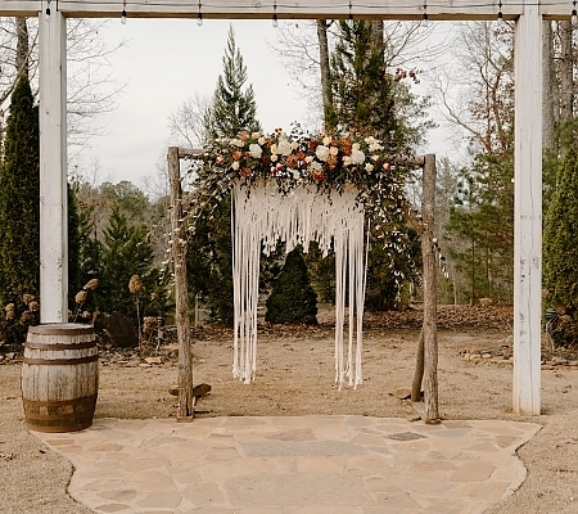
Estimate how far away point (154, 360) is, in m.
7.15
